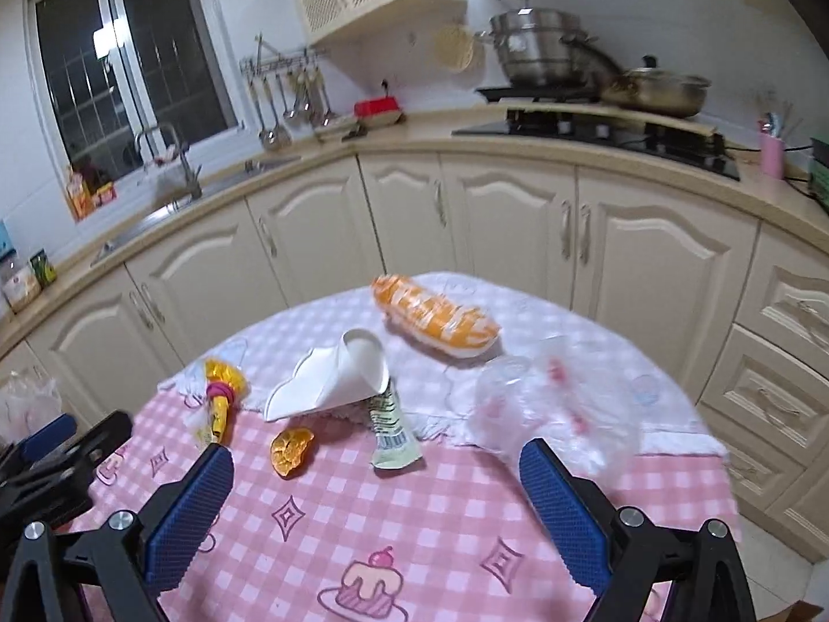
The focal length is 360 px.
The orange bag at [462, 332] measures 44 millimeters across.
From the white cloth at [433, 385] to the orange bag at [462, 332] it is 47 millimeters.
